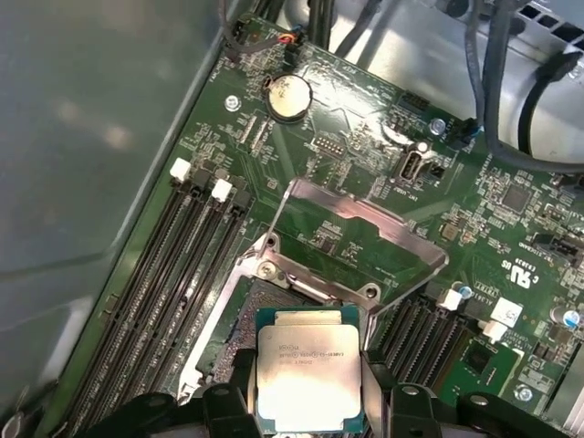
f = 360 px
> how far the dark socket located at x=274, y=301 from the cpu cover located at x=376, y=218
Answer in cm. Number only.
6.4
> how far the round coin battery located at x=287, y=96 from the point at x=394, y=347
Answer in cm. Number only.
13.2
> how far the point at x=177, y=246 from the point at x=563, y=288
Answer in cm. Number only.
19.3
> how far the point at x=537, y=44 from the point at x=490, y=172
Answer in cm. Number only.
7.6
